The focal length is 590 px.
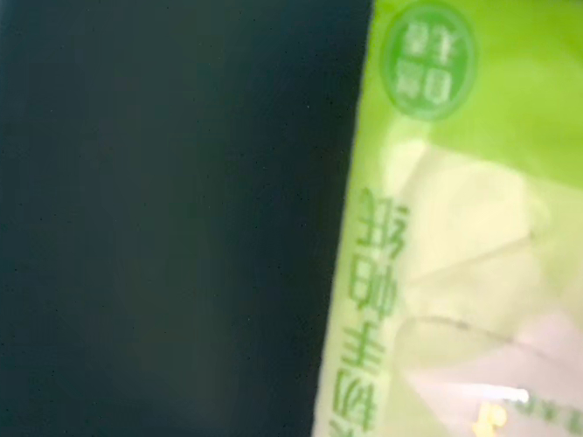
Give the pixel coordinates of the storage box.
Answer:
(174, 183)

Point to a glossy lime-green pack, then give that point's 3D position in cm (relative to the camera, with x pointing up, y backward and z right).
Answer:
(554, 288), at (-0.7, -5.9, 2.8)

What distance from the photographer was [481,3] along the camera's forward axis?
59mm

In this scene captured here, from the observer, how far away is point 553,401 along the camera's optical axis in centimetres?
6.0

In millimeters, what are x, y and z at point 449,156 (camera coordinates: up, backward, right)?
(7, -63, 17)

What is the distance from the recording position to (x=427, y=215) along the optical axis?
0.212ft

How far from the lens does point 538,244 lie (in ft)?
0.195

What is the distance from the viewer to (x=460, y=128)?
0.062 m

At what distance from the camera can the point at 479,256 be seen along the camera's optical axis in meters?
0.063

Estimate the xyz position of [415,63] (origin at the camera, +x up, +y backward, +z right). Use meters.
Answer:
(0.016, -0.063, 0.013)

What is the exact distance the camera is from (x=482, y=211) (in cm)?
6.2

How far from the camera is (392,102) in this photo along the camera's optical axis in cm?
6.5
